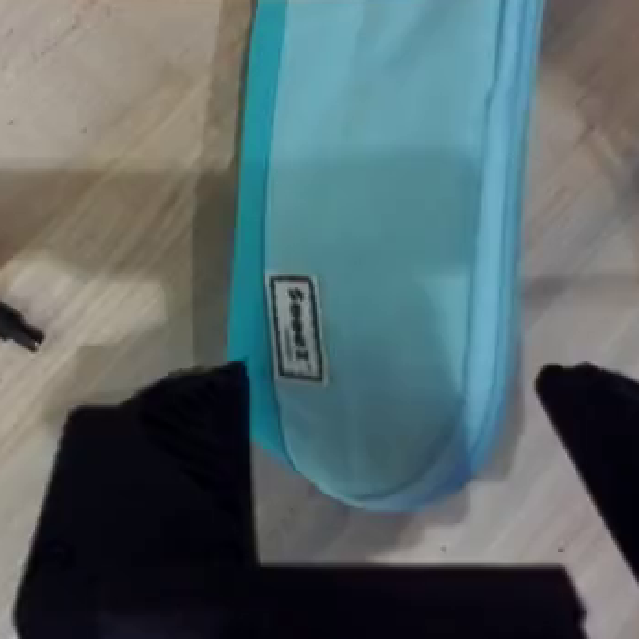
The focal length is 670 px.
If I'm looking through this camera, how far away is the small white label?
A. 6 centimeters
B. 13 centimeters
C. 9 centimeters
D. 20 centimeters
D
The small white label: how long?
A. 14 centimeters
B. 7 centimeters
C. 2 centimeters
D. 3 centimeters
D
